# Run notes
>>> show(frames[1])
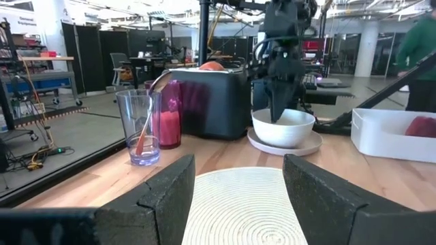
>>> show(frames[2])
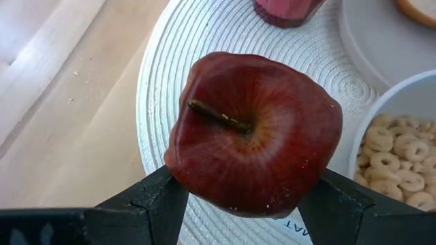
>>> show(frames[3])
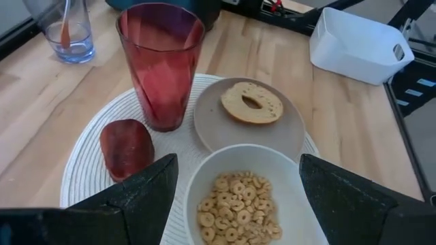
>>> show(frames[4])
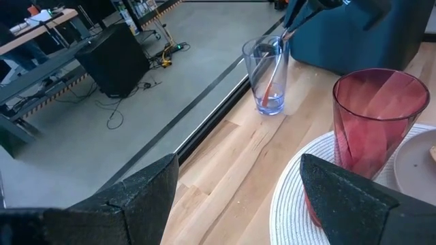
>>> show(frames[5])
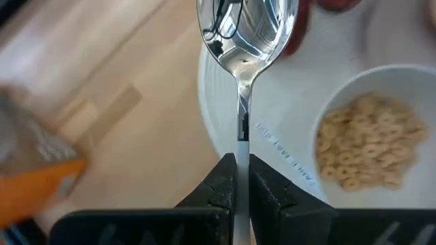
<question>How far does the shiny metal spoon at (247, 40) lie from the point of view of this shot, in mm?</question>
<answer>97mm</answer>
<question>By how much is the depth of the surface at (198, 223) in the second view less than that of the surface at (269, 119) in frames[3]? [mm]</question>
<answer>202mm</answer>
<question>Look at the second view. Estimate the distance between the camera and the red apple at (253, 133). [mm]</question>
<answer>69mm</answer>
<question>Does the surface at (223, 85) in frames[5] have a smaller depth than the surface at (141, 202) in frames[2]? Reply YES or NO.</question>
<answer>NO</answer>
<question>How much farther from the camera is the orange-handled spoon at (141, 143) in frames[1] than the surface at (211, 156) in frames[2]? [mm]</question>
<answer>383mm</answer>
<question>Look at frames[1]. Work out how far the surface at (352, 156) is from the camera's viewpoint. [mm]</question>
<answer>499mm</answer>
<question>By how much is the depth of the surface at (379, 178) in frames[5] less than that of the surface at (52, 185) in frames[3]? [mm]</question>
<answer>41mm</answer>
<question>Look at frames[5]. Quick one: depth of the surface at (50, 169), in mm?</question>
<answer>216mm</answer>
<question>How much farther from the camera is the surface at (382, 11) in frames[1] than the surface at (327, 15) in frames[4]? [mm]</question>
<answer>3774mm</answer>
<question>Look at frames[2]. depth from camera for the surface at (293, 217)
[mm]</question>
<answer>166mm</answer>
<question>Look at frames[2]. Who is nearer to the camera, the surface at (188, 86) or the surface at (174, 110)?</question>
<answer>The surface at (188, 86)</answer>
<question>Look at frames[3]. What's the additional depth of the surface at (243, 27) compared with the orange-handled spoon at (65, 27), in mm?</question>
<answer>221mm</answer>
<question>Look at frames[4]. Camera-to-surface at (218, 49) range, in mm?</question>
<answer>2545mm</answer>
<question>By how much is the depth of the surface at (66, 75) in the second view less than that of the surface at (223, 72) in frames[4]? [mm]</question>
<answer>1996mm</answer>
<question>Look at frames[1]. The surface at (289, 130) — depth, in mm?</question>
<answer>474mm</answer>
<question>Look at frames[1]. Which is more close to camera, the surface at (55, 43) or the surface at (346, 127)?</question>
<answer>The surface at (346, 127)</answer>
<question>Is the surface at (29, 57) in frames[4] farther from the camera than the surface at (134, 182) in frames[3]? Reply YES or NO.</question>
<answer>YES</answer>
